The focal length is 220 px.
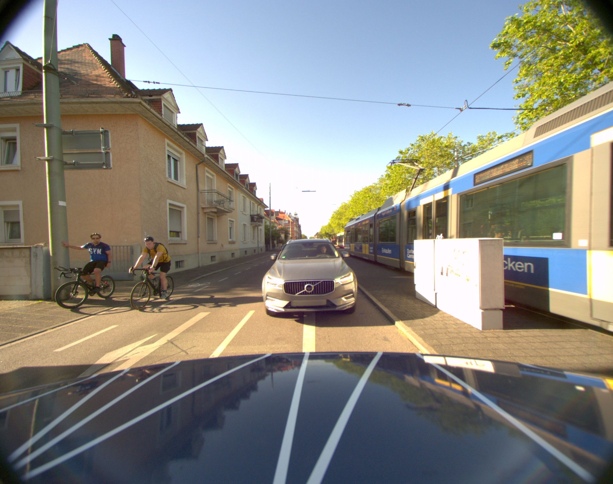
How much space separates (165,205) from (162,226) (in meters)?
1.09

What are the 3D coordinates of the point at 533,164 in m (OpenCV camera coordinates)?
(3.57, -1.27, 3.40)

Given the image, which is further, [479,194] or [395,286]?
[395,286]

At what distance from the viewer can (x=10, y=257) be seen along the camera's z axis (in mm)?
5781

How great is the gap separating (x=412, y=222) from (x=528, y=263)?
4.10 metres

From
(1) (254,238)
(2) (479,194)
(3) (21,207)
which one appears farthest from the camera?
(1) (254,238)

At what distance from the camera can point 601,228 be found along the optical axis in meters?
2.73

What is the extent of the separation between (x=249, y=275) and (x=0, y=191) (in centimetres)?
1105

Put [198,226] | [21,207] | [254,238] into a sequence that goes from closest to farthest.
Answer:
[21,207], [198,226], [254,238]

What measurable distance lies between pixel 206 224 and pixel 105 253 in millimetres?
9163

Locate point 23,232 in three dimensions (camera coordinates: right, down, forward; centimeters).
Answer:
(-1219, -51, 922)

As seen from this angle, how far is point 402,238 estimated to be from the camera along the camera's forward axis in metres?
8.28

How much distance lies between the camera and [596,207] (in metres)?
2.69

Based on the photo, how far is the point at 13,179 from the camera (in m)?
9.21

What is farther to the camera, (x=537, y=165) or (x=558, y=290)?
(x=537, y=165)

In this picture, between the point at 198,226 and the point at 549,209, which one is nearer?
the point at 549,209

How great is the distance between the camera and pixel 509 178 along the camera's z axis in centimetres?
380

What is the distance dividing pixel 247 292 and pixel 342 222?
6600 cm

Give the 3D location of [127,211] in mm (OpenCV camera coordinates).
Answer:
(-7700, -1419, 9198)

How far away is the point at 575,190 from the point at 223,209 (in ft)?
53.1

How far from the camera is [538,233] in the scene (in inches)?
131

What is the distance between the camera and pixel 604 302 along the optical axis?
2.59 metres

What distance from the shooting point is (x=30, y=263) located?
578 centimetres
